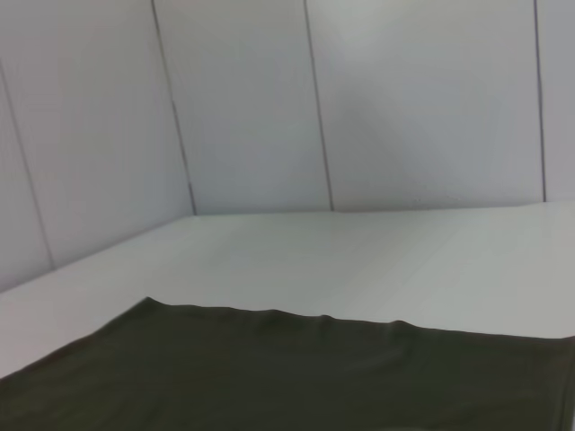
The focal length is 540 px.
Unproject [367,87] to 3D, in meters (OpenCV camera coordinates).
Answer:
(0.135, -0.235, 0.982)

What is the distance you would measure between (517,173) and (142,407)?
27.26 inches

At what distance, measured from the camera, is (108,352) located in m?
0.604

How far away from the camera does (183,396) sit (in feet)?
1.580

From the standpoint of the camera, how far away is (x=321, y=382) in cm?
47.0

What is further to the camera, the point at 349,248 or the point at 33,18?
the point at 33,18

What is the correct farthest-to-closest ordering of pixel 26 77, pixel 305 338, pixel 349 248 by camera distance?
pixel 26 77, pixel 349 248, pixel 305 338

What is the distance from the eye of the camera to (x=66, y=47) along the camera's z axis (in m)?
1.027

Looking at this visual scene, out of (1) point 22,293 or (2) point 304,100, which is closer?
(1) point 22,293

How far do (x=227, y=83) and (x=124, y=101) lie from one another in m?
0.217

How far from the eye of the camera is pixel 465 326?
1.739ft

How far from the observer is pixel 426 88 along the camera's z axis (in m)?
0.929

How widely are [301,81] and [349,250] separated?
38.7 cm

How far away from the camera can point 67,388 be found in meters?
0.534

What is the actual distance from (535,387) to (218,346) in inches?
12.05

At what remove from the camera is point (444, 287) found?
2.077 ft

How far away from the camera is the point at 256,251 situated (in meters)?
0.913

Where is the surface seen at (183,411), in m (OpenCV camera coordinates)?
(-0.091, 0.162, 0.457)

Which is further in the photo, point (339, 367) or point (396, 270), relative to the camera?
point (396, 270)

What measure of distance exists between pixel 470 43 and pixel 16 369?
781mm

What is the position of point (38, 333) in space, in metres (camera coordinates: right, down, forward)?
(-0.325, 0.148, 0.701)

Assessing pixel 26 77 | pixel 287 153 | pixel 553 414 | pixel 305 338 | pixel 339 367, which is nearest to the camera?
pixel 553 414

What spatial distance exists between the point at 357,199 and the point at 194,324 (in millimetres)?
507
